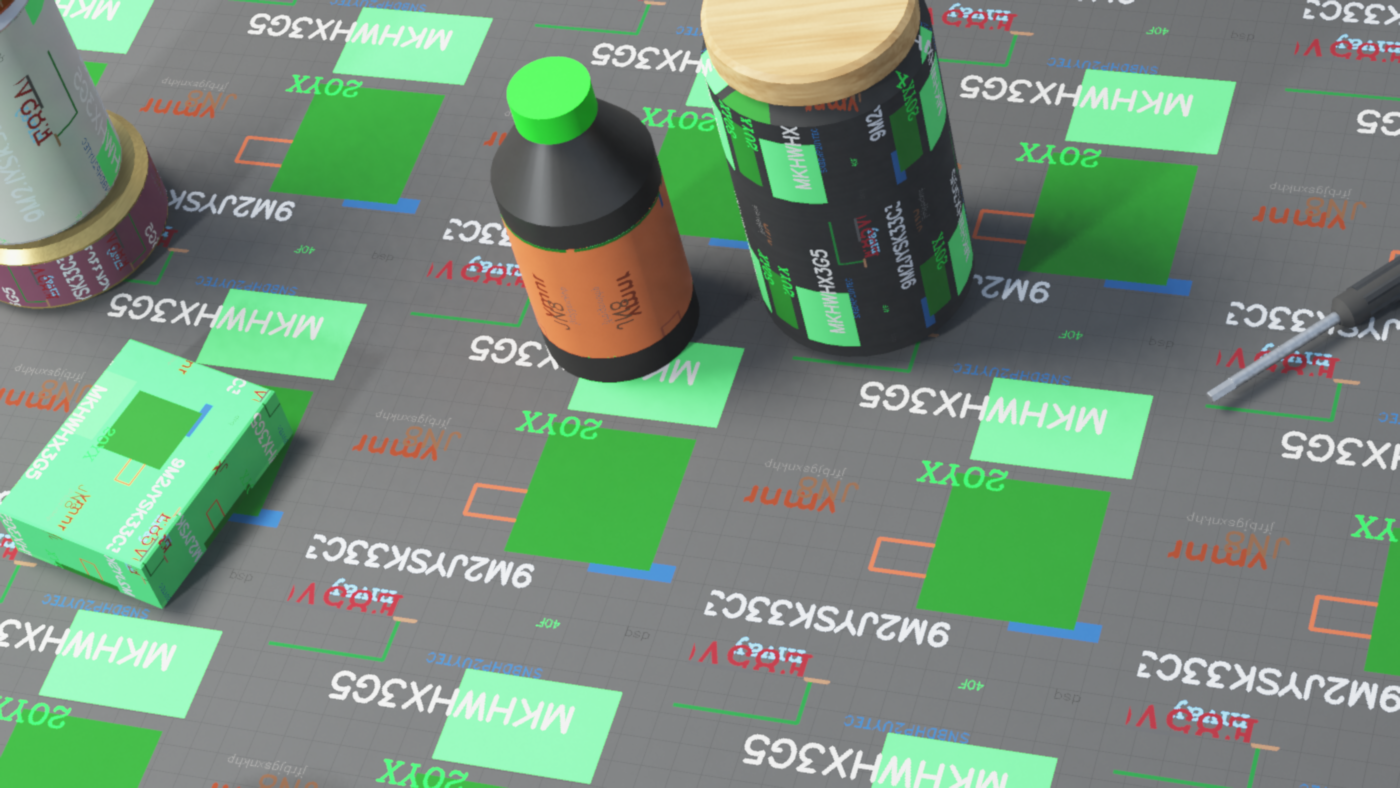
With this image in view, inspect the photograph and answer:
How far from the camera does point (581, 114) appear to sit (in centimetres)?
117.3

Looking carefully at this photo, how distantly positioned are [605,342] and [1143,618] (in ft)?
0.75

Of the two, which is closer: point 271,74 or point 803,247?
point 803,247

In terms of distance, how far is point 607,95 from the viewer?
1352 mm

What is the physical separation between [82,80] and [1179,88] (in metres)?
0.42

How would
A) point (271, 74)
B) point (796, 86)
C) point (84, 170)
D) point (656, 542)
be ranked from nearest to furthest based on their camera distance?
point (796, 86), point (656, 542), point (84, 170), point (271, 74)

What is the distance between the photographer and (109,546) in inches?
47.94

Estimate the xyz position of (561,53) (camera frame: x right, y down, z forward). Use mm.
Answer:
(-57, -139, 1372)

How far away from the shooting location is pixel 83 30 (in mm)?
1434

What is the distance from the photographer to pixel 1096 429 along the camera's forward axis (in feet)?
3.95

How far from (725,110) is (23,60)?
0.28 metres

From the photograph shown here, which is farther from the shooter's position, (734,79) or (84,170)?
(84,170)

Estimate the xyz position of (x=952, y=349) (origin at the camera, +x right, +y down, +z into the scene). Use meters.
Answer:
(0.093, -0.016, 1.238)

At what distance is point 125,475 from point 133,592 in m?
0.04

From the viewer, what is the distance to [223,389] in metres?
1.25

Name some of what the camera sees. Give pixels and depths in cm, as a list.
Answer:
- box (145, 472): 123.7 cm

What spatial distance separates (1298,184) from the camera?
4.123ft

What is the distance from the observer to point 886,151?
1157mm
